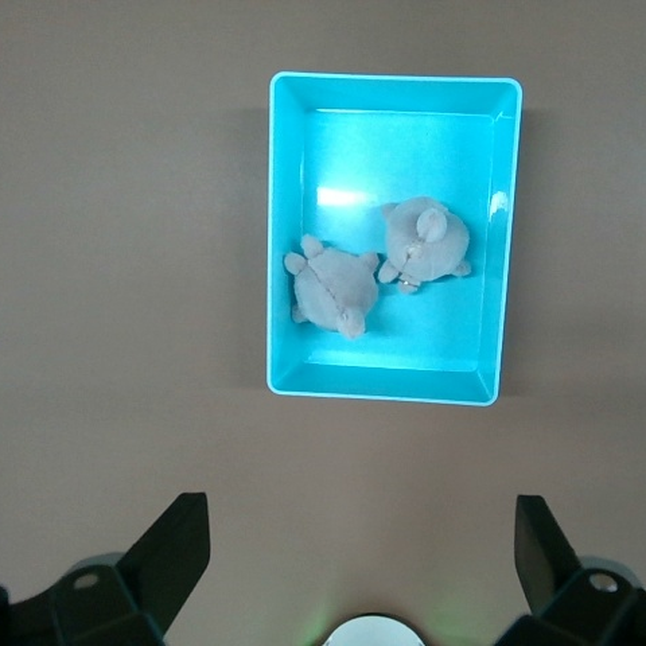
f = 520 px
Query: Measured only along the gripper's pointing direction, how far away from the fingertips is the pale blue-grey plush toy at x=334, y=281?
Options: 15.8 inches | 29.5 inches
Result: 15.8 inches
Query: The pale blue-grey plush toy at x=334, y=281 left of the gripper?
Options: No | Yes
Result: Yes
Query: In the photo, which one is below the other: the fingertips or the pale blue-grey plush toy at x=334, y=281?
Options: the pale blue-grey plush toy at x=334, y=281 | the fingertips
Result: the fingertips
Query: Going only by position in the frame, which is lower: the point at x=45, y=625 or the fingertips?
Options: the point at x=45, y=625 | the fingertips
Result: the point at x=45, y=625
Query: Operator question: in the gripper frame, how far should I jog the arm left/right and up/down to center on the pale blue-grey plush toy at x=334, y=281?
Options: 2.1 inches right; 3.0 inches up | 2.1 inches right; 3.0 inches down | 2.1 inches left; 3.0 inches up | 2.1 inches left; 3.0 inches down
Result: 2.1 inches left; 3.0 inches up
